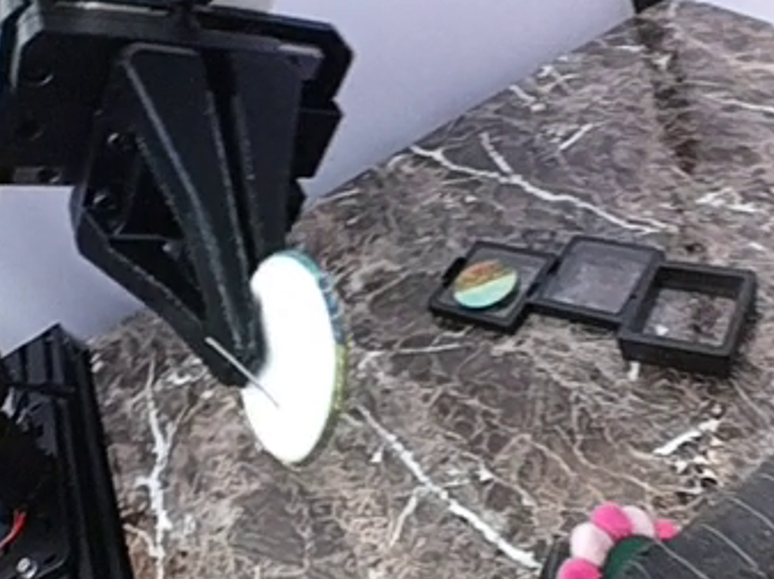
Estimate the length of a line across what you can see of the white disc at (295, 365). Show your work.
Real size ≈ 4.2 cm
Edges: (287, 463), (304, 257)
Size in pixels = √((304 - 287)² + (463 - 257)²) = 207 px
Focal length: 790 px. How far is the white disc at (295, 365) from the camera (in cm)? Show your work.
Distance from the camera = focal length · real size / size in pixels = 790 · 4.2 / 207 = 16.0 cm
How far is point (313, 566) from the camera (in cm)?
42.8
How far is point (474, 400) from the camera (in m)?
0.469
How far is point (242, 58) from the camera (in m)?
0.191
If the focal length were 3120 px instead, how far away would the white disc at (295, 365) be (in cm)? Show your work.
Distance from the camera = focal length · real size / size in pixels = 3120 · 4.2 / 207 = 63.3 cm
